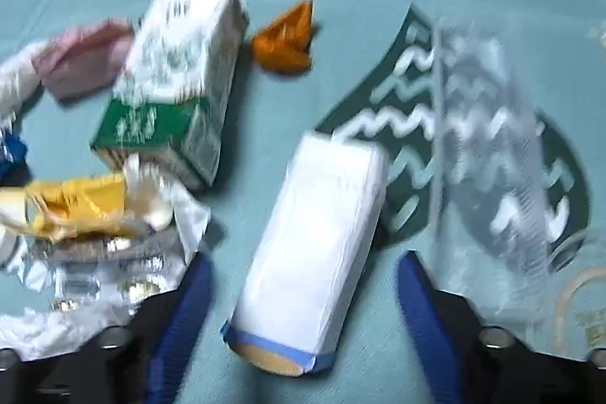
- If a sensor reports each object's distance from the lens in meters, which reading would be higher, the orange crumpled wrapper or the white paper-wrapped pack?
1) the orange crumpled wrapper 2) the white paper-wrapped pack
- 1
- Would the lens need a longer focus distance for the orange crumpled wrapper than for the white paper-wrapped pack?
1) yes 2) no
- 1
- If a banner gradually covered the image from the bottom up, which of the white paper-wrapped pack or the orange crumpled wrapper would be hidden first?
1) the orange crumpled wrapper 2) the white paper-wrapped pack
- 2
